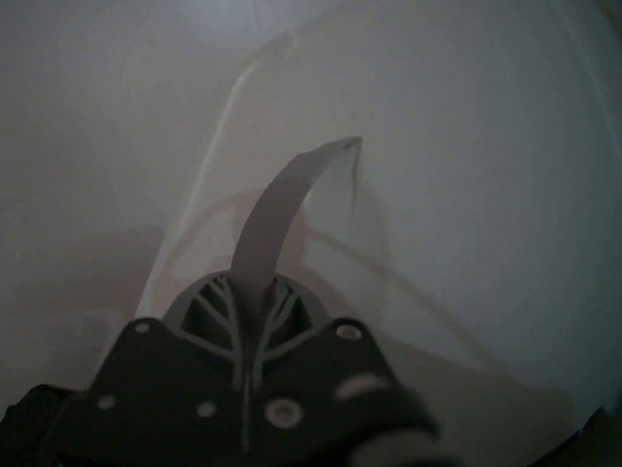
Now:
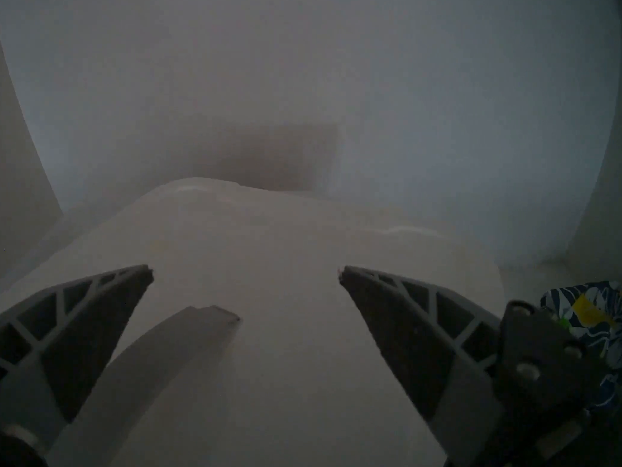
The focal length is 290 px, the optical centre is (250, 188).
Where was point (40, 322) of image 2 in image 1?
on the gripper
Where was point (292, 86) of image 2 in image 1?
[104, 202]
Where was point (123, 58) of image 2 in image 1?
out of view
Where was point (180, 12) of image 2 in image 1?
[0, 156]
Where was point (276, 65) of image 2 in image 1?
[85, 188]
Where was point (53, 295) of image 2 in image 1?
on the gripper
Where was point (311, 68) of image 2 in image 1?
[114, 185]
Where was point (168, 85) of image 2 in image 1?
[8, 215]
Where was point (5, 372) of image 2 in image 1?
on the gripper
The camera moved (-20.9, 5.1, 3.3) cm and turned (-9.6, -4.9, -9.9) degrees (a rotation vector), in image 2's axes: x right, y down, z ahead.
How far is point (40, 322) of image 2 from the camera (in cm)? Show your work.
Match in image 1: it moves with the camera, so can't triangulate
Estimated depth ≈ 6.8 cm
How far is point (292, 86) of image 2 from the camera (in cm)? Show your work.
Match in image 1: (104, 202)
Lens distortion: small
With the camera's turn undone = (104, 202) rotated by (9.6, 4.9, 9.9) degrees = (136, 131)
Disparity in x = 136 − 292 = -156 px
Pixels from centre = 136 − 250 = -114 px
Depth = (focal length × move right − pixels from centre × move ahead) / disparity = (290 × (-20.9) − (-114) × 3.3) / (-156) = (-6061 − (-376.2)) / (-156) = -5684.8 / (-156) = 36.4 cm
